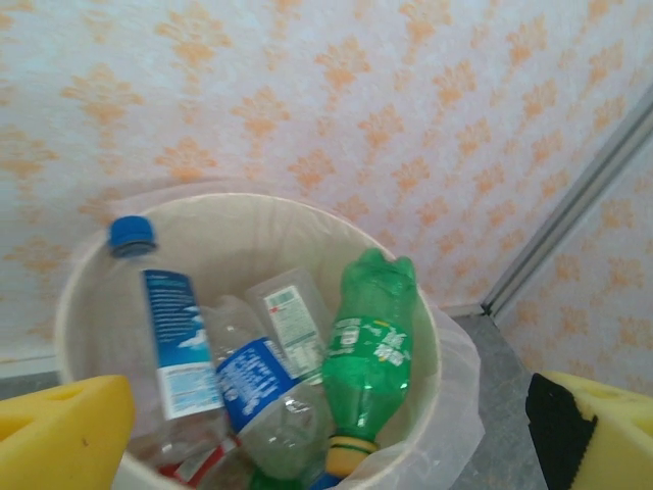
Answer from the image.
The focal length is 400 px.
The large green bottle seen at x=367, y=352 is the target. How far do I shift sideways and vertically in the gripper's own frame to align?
27 mm to the right, 105 mm down
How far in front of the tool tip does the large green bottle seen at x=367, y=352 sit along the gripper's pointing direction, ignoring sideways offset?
137 mm
